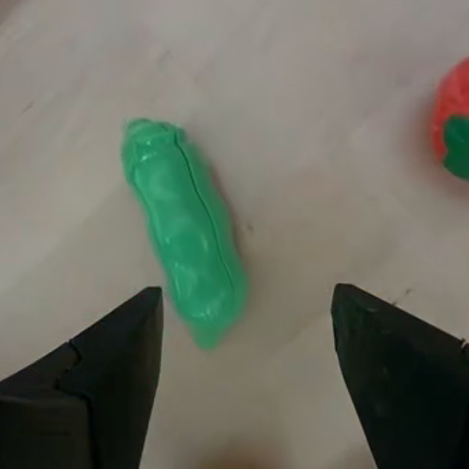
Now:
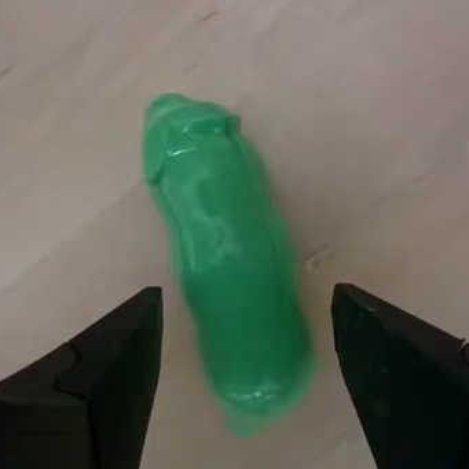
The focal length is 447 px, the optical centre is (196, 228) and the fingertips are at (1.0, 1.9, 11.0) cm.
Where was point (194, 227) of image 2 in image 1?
[160, 211]
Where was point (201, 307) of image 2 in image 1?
[168, 265]
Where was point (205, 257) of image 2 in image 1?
[168, 232]
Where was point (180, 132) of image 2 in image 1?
[144, 145]
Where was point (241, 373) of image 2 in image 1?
[195, 299]
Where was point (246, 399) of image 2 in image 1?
[202, 316]
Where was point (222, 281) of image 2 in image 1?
[181, 245]
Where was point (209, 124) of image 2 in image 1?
[163, 138]
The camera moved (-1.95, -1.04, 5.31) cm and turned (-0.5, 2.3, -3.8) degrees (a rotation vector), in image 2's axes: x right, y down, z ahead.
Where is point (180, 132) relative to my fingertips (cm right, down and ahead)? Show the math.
Same point in image 1: (144, 145)
Lens distortion: small
With the camera's turn undone = (144, 145) rotated by (0.5, -2.3, 3.8) degrees = (131, 137)
Disparity in x = 131 - 180 = -49 px
Pixels from centre = 131 - 196 = -65 px
Depth = (focal length * move right - pixels from centre * move ahead) / disparity = (447 * (-1.95) - (-65) * 5.31) / (-49) = (-871.65 - (-345.15)) / (-49) = -526.5 / (-49) = 10.7 cm
Right of the camera = (x - centre x) * depth / focal length = (180 - 196) * 10.7 / 447 = -0.4 cm
Down from the camera = (y - centre y) * depth / focal length = (132 - 228) * 10.7 / 447 = -2.3 cm
From the fingertips = (right, down, depth) - fingertips = (-0.4, -2.3, 10.7) - (1.0, 1.9, 11.0) = (-1.4, -4.2, -0.3) cm
Between the fingers? no
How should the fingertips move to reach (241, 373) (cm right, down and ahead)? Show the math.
Same point in image 1: (195, 299)
Lens distortion: small
With the camera's turn undone = (195, 299) rotated by (0.5, -2.3, 3.8) degrees = (172, 294)
Disparity in y = 294 - 373 = -79 px
Pixels from centre = 294 - 228 = 66 px
Depth = (focal length * move down - pixels from centre * move ahead) / disparity = (447 * (-1.04) - 66 * 5.31) / (-79) = (-464.88 - 350.46) / (-79) = -815.34 / (-79) = 10.3 cm
Right of the camera = (x - centre x) * depth / focal length = (241 - 196) * 10.3 / 447 = 1.0 cm
Down from the camera = (y - centre y) * depth / focal length = (373 - 228) * 10.3 / 447 = 3.3 cm
From the fingertips = (right, down, depth) - fingertips = (1.0, 3.3, 10.3) - (1.0, 1.9, 11.0) = (0.0, 1.4, -0.7) cm
Between the fingers? maybe
